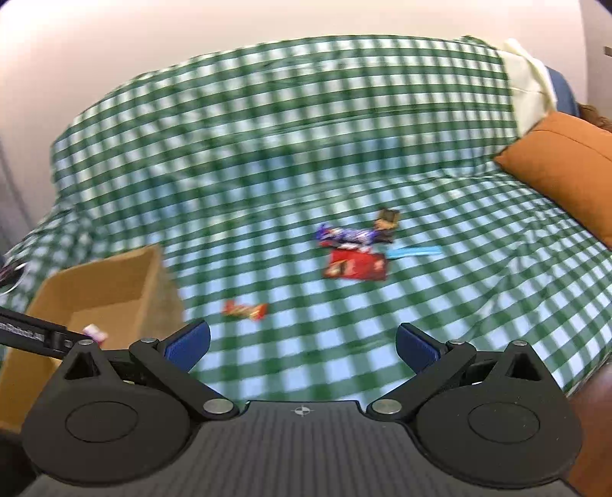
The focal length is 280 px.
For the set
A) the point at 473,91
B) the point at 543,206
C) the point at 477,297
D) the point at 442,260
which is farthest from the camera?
the point at 473,91

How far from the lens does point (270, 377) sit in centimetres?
36.4

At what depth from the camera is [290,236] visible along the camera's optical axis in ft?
2.039

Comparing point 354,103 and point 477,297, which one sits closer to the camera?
point 477,297

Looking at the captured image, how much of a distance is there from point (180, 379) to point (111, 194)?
0.779 meters

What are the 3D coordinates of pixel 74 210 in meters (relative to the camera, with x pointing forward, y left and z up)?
(0.607, 0.641, 0.129)

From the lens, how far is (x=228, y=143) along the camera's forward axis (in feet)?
2.116

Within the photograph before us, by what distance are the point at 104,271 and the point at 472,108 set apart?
1.024 meters

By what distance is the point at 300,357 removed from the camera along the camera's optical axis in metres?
0.385

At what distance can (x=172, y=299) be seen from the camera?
1.429 ft

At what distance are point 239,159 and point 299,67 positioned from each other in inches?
11.14

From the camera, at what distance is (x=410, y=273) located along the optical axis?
0.483 metres

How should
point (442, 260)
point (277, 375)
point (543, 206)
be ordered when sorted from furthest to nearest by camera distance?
1. point (543, 206)
2. point (442, 260)
3. point (277, 375)

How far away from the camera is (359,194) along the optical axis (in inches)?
27.71

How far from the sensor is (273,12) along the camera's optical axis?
60.2cm

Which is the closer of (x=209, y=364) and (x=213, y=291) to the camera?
(x=209, y=364)

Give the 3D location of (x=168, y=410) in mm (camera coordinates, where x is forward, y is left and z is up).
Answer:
(51, 30, -34)

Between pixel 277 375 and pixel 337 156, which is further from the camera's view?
pixel 337 156

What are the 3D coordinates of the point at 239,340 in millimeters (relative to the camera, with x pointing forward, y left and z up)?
(423, 99, -131)

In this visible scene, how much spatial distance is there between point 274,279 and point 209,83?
1.646ft

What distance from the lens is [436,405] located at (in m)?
0.054

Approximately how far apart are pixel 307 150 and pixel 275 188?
126 mm

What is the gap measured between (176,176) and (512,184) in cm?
94.7
